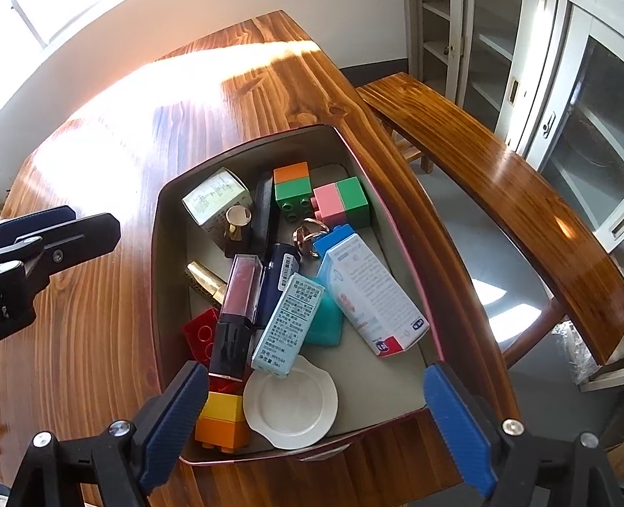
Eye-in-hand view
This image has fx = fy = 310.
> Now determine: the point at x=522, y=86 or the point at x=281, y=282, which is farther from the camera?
The point at x=522, y=86.
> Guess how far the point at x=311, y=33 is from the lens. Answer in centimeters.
114.1 centimeters.
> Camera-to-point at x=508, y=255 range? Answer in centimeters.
96.6 centimeters.
